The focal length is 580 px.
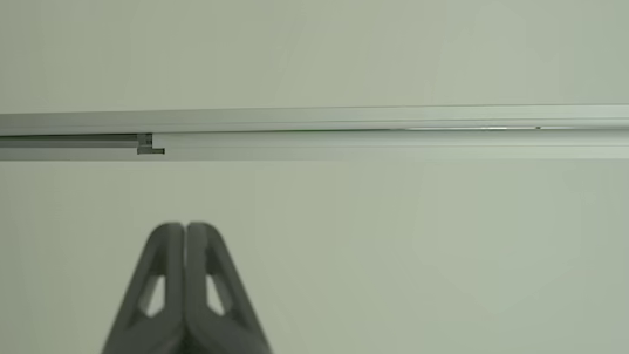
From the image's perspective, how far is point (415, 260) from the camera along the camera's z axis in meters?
0.864

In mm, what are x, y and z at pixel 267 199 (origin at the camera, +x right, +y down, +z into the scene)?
(-64, 28, 785)

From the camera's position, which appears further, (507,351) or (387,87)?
(507,351)

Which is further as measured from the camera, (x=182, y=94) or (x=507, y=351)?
(x=507, y=351)

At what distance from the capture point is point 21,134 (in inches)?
26.84

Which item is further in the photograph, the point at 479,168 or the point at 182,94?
the point at 479,168

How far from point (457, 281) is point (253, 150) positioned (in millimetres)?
367

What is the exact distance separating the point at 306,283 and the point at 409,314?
0.169m

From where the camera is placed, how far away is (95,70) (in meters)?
0.668

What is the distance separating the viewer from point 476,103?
0.780m

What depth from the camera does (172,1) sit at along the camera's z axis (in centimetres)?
65.4

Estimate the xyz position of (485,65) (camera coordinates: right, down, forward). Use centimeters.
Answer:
(20.4, -13.8, 76.1)

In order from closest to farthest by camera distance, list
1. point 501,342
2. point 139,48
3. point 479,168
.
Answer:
1. point 139,48
2. point 479,168
3. point 501,342

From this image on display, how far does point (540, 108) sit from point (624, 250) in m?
0.282

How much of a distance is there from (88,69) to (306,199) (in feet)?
1.090

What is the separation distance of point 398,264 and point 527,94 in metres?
0.279

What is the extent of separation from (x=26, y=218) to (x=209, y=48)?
34.0cm

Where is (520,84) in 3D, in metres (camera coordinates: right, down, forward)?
(0.250, -0.115, 0.782)

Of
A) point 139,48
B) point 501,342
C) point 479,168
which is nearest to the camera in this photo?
point 139,48

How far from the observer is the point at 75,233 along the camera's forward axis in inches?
29.52

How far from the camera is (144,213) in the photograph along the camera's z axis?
2.480 ft

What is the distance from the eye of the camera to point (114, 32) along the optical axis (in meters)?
0.653

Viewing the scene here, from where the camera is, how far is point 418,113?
0.765 m
